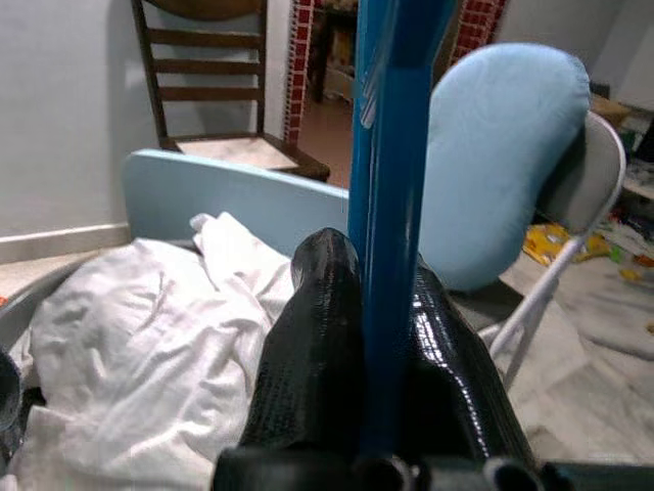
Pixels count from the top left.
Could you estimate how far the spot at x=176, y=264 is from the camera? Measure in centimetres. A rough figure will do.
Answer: 45
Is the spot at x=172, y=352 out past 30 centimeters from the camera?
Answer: yes
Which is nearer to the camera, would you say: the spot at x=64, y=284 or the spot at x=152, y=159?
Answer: spot at x=64, y=284
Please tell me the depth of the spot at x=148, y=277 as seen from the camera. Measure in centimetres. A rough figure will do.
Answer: 43
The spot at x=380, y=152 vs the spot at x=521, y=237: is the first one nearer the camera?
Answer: yes
